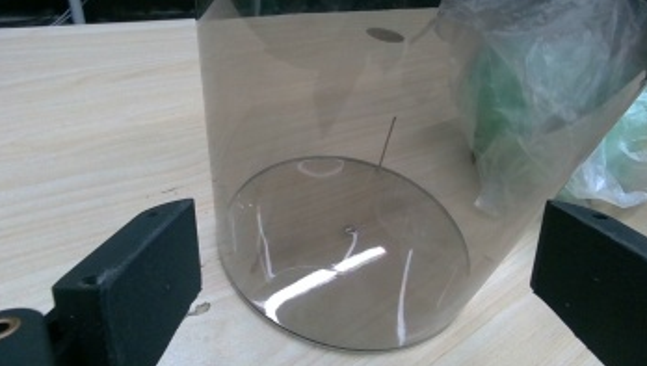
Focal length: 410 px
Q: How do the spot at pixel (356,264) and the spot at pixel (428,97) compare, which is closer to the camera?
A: I'd say the spot at pixel (428,97).
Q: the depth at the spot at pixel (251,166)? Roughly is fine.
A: Around 13 cm.
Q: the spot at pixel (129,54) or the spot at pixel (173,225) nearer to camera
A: The closer one is the spot at pixel (173,225).
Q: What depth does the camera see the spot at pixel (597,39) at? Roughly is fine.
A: Maybe 9 cm.
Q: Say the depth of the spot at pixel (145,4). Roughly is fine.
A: 205 cm from the camera.
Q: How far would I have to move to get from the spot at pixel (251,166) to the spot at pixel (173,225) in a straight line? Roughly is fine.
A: About 5 cm.
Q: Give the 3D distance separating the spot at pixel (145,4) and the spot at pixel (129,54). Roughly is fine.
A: Around 200 cm.
